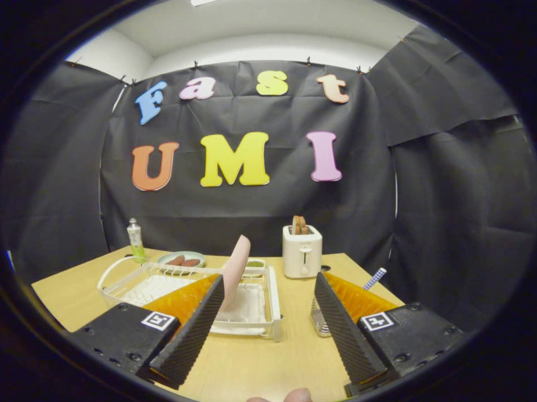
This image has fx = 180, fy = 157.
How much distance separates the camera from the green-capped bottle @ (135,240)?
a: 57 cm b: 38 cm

a

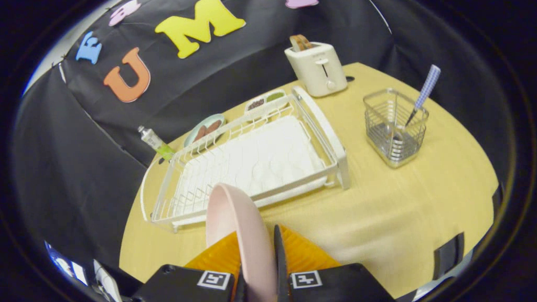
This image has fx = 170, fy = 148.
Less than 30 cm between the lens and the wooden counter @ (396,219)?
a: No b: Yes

b

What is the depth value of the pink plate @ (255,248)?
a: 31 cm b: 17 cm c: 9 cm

c

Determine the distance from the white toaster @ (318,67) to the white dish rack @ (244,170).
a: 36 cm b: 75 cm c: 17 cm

a

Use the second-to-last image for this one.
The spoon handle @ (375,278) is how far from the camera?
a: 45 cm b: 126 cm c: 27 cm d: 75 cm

c

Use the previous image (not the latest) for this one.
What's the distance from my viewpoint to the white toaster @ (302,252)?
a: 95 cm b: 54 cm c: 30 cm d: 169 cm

b

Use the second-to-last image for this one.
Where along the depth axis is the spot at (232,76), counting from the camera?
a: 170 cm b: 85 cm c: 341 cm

b

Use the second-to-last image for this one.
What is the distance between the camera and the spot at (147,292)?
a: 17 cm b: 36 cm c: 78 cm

b

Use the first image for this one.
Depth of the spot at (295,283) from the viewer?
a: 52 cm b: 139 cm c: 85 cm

a

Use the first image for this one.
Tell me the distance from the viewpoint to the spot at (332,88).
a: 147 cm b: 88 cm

b

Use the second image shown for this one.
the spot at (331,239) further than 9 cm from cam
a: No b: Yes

b

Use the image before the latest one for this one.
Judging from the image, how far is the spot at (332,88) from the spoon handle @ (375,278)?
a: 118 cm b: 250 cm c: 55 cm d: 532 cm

a

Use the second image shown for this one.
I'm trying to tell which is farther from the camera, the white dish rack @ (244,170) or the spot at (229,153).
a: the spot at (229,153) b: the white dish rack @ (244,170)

a

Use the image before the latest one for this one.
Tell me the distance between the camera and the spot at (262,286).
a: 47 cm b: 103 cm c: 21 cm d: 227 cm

a

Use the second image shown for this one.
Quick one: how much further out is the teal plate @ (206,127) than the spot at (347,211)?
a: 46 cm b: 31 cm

a

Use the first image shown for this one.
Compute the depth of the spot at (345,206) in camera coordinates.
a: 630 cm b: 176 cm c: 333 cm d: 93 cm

d

